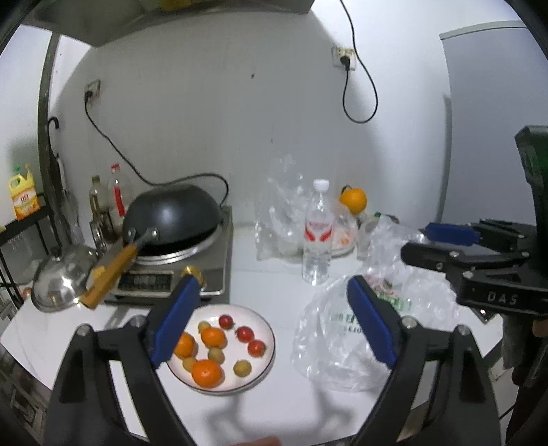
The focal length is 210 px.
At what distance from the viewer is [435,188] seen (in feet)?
2.649

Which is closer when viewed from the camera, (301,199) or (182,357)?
(182,357)

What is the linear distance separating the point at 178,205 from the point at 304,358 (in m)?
0.428

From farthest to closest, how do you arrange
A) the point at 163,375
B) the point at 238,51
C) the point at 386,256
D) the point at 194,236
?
1. the point at 238,51
2. the point at 194,236
3. the point at 386,256
4. the point at 163,375

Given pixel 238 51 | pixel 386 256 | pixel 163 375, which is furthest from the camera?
pixel 238 51

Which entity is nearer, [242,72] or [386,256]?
[386,256]

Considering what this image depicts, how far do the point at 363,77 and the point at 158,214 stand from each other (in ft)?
2.690

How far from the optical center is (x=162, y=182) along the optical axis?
0.693 metres

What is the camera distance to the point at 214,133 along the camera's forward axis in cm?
65.5

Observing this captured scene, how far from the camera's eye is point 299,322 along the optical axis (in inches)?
13.62

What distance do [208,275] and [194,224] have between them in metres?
0.163

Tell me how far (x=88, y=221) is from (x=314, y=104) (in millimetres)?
1064

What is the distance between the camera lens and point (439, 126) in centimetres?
69.5

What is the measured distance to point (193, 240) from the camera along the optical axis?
469 mm

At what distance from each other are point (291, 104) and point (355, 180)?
1.194 feet

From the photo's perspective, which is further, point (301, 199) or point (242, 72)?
point (242, 72)

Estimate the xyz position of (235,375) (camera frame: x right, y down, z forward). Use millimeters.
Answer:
(-55, 222, 251)

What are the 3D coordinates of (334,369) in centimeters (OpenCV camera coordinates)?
(9.1, 21.9, 25.7)

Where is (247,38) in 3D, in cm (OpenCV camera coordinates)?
(-9.0, -63.9, 53.1)

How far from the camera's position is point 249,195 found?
74.8cm

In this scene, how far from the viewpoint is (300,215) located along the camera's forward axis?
466 mm

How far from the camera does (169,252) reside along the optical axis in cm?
41.8

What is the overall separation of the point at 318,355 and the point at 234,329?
0.149 meters
